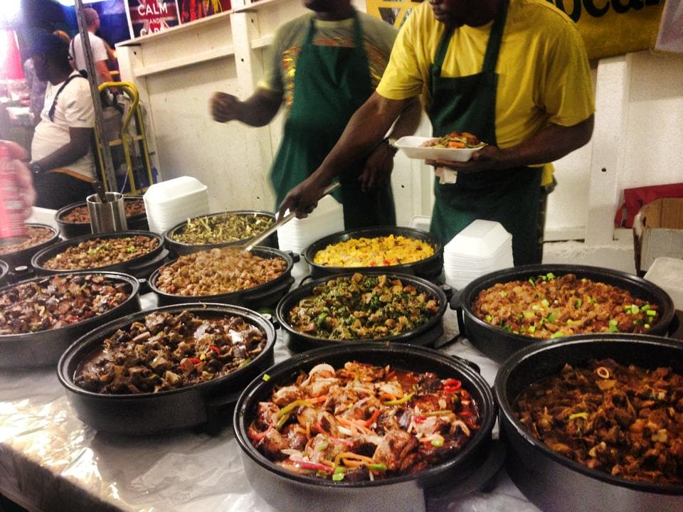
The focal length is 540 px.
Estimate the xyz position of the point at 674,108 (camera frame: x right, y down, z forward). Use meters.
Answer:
(1.80, -0.80, 2.94)

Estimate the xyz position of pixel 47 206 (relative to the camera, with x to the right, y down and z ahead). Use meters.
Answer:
(-2.62, -0.44, 4.85)

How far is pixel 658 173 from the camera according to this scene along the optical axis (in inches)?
122

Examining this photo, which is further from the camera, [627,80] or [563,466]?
[627,80]

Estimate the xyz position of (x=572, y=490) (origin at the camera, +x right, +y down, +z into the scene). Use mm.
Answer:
(437, 443, 1027)

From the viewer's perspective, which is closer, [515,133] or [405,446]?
[405,446]

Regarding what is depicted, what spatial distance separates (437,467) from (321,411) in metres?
0.37

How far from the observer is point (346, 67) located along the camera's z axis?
3.03 metres

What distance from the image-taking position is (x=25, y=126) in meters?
4.93

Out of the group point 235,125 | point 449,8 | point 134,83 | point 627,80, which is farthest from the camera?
point 134,83

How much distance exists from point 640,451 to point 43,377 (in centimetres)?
186

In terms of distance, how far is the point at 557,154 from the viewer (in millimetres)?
2373

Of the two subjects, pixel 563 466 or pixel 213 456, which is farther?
pixel 213 456

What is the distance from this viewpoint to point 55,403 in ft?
5.75

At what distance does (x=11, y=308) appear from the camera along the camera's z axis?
2.19 meters

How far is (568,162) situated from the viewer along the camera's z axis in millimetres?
3047

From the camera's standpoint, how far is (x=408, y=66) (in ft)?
8.70

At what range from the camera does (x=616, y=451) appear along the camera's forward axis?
1117mm

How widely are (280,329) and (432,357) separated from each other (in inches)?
29.1

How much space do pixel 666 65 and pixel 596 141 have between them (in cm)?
51

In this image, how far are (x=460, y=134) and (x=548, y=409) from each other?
56.6 inches

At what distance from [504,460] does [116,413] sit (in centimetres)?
99

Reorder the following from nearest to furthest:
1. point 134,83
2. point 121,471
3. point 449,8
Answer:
point 121,471
point 449,8
point 134,83
